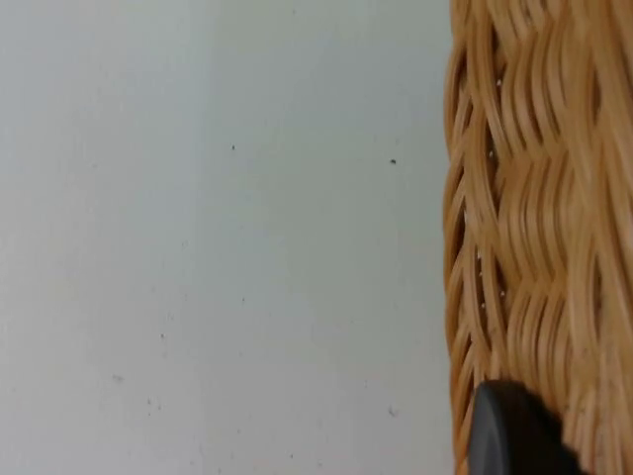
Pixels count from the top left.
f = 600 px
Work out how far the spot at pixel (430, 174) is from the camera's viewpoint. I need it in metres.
Maybe 0.192 metres.
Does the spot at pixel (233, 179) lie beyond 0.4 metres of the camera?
no
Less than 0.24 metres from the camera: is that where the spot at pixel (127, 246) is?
yes
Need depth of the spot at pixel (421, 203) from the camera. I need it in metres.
It's roughly 0.193 metres from the lens.
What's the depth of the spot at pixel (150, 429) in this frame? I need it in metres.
0.186 metres or so.
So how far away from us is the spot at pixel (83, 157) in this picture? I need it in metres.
It's roughly 0.181 metres from the lens.
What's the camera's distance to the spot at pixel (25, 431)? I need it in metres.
Its depth is about 0.179 metres.
